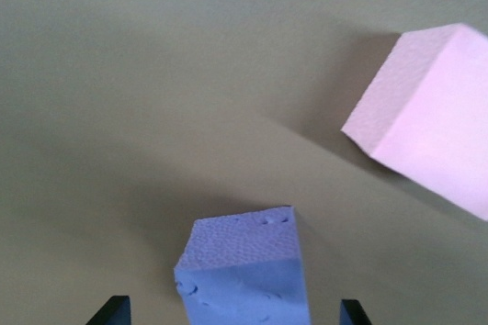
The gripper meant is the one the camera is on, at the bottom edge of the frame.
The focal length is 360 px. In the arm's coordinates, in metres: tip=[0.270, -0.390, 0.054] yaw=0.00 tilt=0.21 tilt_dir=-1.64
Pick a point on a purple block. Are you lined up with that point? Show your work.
Purple block: pixel (238, 272)
Spot straight below the gripper: (236, 316)
Error right in the image ≈ 0.002 m
Error up in the image ≈ 0.025 m
Image right, in the arm's axes = (cos(yaw), sin(yaw)) = (cos(0.00), sin(0.00)) = (1.000, 0.000)
Image up, in the arm's axes = (-sin(yaw), cos(yaw)) = (0.000, 1.000)
Move = error right · image right + error up · image up = 0.002 · (1.000, 0.000) + 0.025 · (0.000, 1.000) = (0.002, 0.025) m
Goal = tip + move = (0.270, -0.390) + (0.002, 0.025) = (0.272, -0.365) m
Length of the move = √(0.002² + 0.025²) = 0.025 m
Lined up (within 0.02 m)? 0.025 ≥ 0.02, so no
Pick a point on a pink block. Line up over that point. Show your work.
Pink block: pixel (452, 113)
Spot straight below the gripper: (236, 316)
Error right in the image ≈ 0.089 m
Error up in the image ≈ 0.091 m
Image right, in the arm's axes = (cos(yaw), sin(yaw)) = (cos(0.00), sin(0.00)) = (1.000, 0.000)
Image up, in the arm's axes = (-sin(yaw), cos(yaw)) = (0.000, 1.000)
Move = error right · image right + error up · image up = 0.089 · (1.000, 0.000) + 0.091 · (0.000, 1.000) = (0.089, 0.091) m
Goal = tip + move = (0.270, -0.390) + (0.089, 0.091) = (0.359, -0.299) m
Length of the move = √(0.089² + 0.091²) = 0.127 m
Lined up to begin with (within 0.02 m)? 0.127 ≥ 0.02, so no
